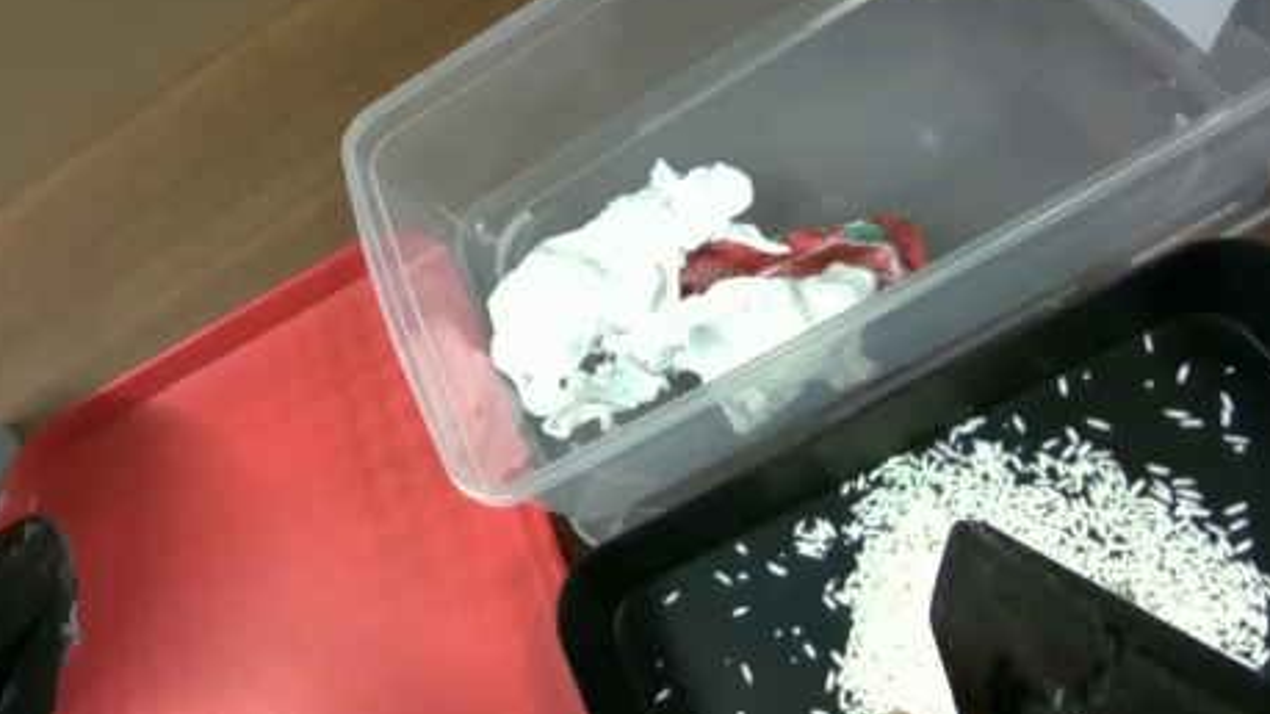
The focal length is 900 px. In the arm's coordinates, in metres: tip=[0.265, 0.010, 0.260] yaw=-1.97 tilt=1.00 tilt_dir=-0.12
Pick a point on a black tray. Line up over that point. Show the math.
Black tray: pixel (1235, 308)
Going straight down, the gripper lands at: (808, 690)
Gap right in the picture ≈ 0.160 m
Gap up in the picture ≈ 0.114 m
Picture right, in the arm's axes = (cos(yaw), sin(yaw)) = (cos(-1.97), sin(-1.97)) = (-0.389, -0.921)
Picture up, in the arm's axes = (-sin(yaw), cos(yaw)) = (0.921, -0.389)
Move = gap right · picture right + gap up · picture up = 0.160 · (-0.389, -0.921) + 0.114 · (0.921, -0.389) = (0.043, -0.192) m
New position = tip + move = (0.265, 0.010) + (0.043, -0.192) = (0.308, -0.182) m
Length of the move = √(0.043² + (-0.192)²) = 0.197 m
Lined up already (within 0.02 m)? 0.197 ≥ 0.02, so no
